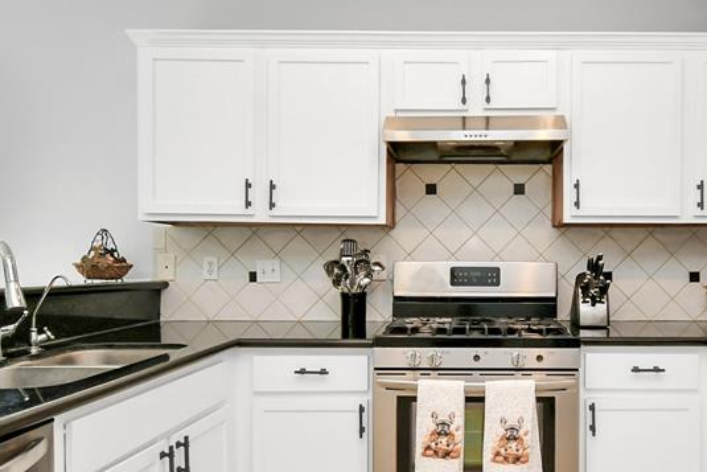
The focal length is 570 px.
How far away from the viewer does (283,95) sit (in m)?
2.64

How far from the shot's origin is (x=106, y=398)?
156 centimetres

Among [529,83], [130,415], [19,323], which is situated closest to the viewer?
[130,415]

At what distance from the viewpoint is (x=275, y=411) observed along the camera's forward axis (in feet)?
7.62

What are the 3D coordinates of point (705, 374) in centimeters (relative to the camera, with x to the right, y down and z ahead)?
(139, 55, 200)

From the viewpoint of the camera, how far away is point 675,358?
2032 millimetres

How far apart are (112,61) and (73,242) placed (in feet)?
3.16

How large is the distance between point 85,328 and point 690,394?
7.95ft

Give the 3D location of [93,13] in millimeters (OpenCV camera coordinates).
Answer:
(-1290, -1136, 3339)

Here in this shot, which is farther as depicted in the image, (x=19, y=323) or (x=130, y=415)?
(x=19, y=323)

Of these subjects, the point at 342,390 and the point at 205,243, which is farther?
the point at 205,243

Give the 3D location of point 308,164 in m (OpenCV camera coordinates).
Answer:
(-0.17, -0.31, 2.62)

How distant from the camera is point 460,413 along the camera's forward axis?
6.81 ft

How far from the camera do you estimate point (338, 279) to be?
2624mm

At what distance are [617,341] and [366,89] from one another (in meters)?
1.52

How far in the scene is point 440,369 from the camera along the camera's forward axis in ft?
7.02

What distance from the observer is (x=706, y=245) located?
2534mm

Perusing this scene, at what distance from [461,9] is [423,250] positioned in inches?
48.8

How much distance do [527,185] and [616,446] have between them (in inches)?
50.8

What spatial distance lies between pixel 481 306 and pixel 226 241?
131cm

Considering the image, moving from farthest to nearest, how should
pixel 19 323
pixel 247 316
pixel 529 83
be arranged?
1. pixel 247 316
2. pixel 529 83
3. pixel 19 323

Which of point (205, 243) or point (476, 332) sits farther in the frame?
point (205, 243)

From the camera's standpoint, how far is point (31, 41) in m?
3.40
